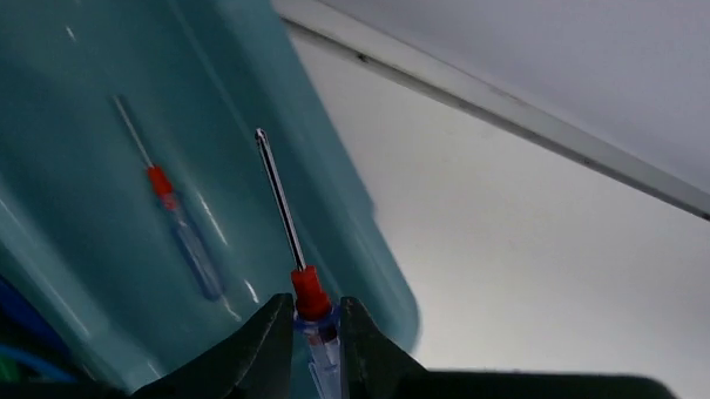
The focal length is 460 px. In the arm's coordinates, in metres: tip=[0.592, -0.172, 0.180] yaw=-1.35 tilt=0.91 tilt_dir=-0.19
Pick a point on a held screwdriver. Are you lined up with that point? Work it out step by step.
Held screwdriver: at (309, 290)
Spot straight below the gripper: (314, 305)
Offset right in the picture ≈ -0.006 m
Offset up in the picture ≈ 0.006 m
Picture right, in the arm's axes = (cos(yaw), sin(yaw)) = (cos(-1.35), sin(-1.35)) = (0.219, -0.976)
Picture up, in the arm's axes = (-sin(yaw), cos(yaw)) = (0.976, 0.219)
Move = offset right · picture right + offset up · picture up = -0.006 · (0.219, -0.976) + 0.006 · (0.976, 0.219) = (0.005, 0.007) m
Target = tip + move = (0.592, -0.172) + (0.005, 0.007) = (0.597, -0.165) m
Distance to move = √(0.005² + 0.007²) = 0.009 m
Lined up (within 0.02 m)? 0.009 < 0.02, so yes
